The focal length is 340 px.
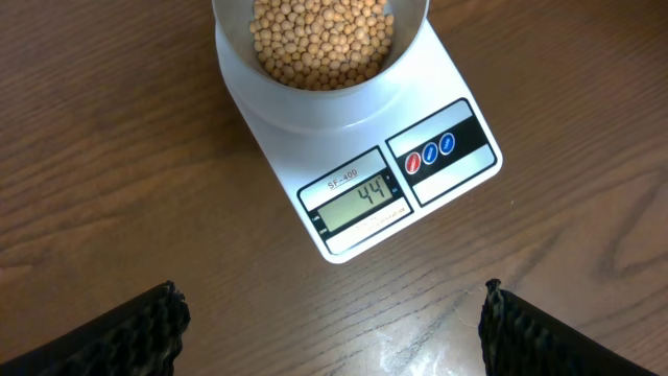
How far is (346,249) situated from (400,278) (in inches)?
2.01

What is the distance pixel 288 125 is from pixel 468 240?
16.0 cm

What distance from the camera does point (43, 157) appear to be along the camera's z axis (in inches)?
10.24

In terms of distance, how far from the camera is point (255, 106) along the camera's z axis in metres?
0.222

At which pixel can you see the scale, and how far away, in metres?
[282, 157], 0.240 metres

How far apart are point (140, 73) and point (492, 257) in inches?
12.21

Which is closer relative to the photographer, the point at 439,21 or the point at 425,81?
the point at 425,81

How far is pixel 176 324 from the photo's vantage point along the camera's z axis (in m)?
0.098

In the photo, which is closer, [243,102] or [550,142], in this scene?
[243,102]

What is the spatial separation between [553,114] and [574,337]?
0.822ft

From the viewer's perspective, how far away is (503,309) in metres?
0.094

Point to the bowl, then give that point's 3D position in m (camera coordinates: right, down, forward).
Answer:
(312, 104), at (-0.016, -0.053, 0.217)

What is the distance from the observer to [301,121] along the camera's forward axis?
0.742 ft

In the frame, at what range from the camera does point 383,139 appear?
243 mm

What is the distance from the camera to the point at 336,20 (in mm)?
215

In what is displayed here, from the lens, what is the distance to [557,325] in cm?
7.4

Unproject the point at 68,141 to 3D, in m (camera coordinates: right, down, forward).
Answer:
(-0.209, -0.036, 0.261)

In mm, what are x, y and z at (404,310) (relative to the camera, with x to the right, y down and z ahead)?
(51, 93, 257)

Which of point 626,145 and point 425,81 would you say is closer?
point 425,81
